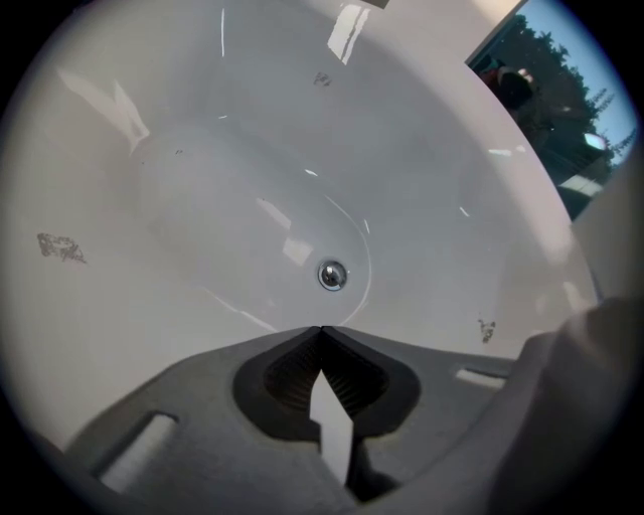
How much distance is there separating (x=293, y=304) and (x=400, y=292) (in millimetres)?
243

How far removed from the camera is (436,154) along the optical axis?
0.227 metres

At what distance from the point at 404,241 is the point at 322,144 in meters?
0.310

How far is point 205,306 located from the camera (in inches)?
9.61

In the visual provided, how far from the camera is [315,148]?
33.5 centimetres

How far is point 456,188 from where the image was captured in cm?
23.4

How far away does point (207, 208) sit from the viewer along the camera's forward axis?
290 millimetres

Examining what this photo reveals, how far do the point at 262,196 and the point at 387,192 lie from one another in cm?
29.7

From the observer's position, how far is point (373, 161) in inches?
11.95

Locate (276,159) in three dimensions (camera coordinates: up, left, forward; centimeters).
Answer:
(25.7, 12.4, 35.2)

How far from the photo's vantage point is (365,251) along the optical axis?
1.239 feet

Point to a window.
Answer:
[564,106]

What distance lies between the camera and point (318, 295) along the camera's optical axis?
32.2 centimetres

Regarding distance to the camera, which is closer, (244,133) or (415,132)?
(415,132)

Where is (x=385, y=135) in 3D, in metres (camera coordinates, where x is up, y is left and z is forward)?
(0.258, -0.132, 0.259)

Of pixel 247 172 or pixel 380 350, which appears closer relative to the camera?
pixel 380 350

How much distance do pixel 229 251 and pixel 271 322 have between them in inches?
6.59
